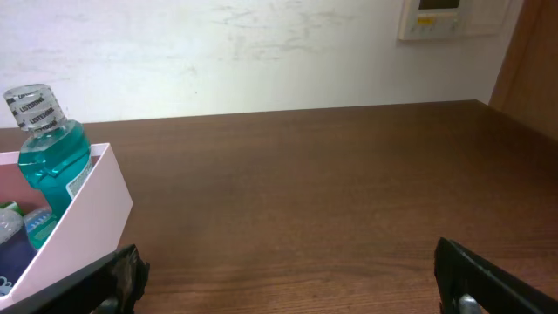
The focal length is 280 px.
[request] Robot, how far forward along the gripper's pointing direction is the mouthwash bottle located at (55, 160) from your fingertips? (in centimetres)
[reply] approx. 14.4 cm
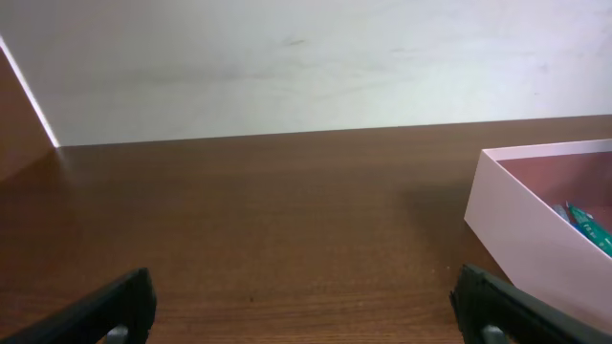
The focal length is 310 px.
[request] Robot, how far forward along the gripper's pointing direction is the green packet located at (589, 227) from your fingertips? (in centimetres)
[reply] approx. 19.1 cm
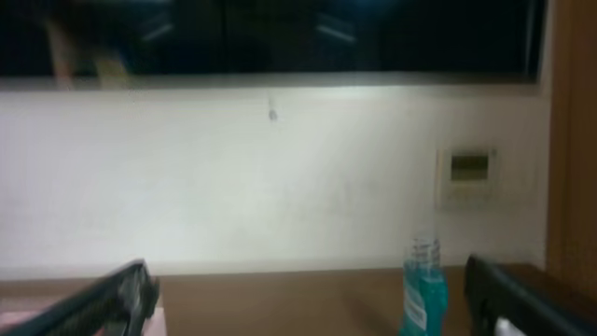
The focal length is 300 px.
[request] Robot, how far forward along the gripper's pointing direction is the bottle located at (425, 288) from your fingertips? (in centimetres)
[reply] approx. 19.1 cm
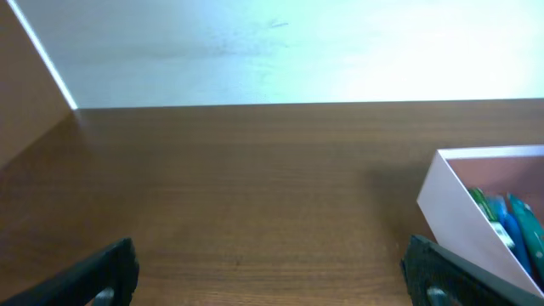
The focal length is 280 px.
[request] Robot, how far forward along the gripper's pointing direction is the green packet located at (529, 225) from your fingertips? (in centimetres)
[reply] approx. 18.7 cm
